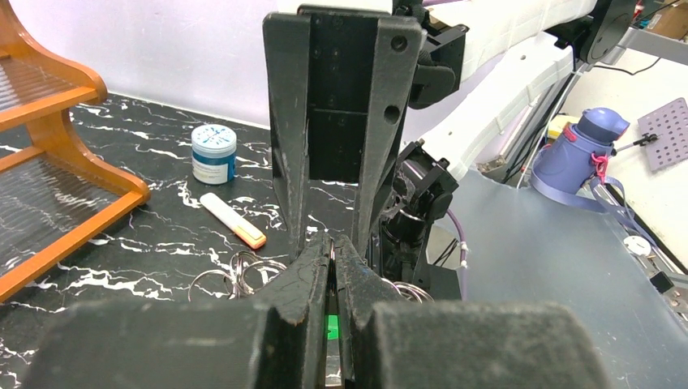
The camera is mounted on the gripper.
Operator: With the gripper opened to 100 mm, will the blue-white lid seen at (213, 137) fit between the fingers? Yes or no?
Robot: yes
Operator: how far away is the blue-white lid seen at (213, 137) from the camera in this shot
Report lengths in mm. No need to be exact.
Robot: 521
